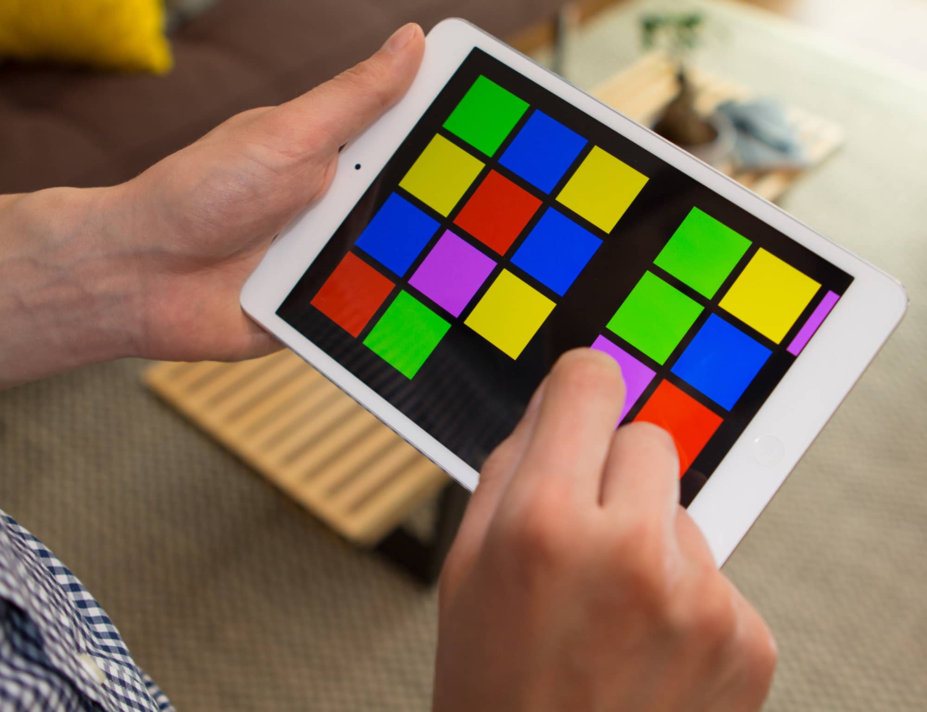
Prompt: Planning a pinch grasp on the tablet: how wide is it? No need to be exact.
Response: around 0.14m

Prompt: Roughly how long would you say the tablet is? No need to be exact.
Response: around 0.21m

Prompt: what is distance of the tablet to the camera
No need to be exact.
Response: around 0.37m

